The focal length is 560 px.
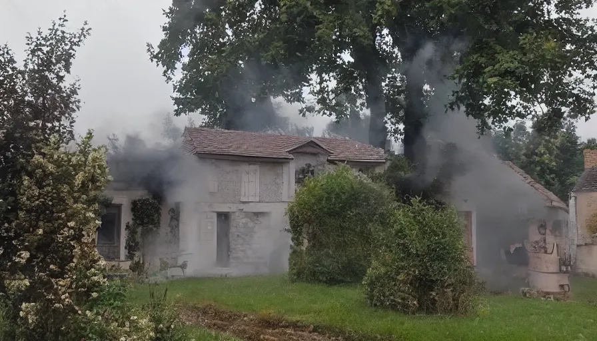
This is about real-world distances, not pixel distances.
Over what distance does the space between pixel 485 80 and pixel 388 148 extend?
11235mm

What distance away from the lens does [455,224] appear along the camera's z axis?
13305 mm

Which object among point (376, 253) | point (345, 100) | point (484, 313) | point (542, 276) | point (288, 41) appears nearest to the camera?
point (484, 313)

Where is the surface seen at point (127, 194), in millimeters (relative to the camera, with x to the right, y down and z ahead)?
(-6684, 951, 22047)

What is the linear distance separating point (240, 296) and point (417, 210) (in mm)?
5140

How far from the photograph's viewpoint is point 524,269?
26.8m

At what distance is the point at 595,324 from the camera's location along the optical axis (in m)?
12.0

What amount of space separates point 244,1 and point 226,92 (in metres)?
4.83

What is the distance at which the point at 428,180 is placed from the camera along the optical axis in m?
25.2

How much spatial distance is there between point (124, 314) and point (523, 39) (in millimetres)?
18559

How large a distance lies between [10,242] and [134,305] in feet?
14.3

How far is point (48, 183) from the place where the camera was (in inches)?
272

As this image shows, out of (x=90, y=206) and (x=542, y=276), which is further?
(x=542, y=276)

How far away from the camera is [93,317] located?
7227 mm

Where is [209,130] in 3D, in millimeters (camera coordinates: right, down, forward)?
(-3930, -1751, 24906)

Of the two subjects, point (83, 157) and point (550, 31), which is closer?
point (83, 157)

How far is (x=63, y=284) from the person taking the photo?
678 cm

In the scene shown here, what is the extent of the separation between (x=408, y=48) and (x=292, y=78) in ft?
19.1

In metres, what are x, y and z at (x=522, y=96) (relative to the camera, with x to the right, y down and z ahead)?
(8.07, -2.67, 20.30)

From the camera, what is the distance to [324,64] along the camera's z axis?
2753cm

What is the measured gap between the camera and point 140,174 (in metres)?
22.5

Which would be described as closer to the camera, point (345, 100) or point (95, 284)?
point (95, 284)

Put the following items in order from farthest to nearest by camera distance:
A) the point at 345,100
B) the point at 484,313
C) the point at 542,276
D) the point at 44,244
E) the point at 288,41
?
the point at 345,100 → the point at 288,41 → the point at 542,276 → the point at 484,313 → the point at 44,244
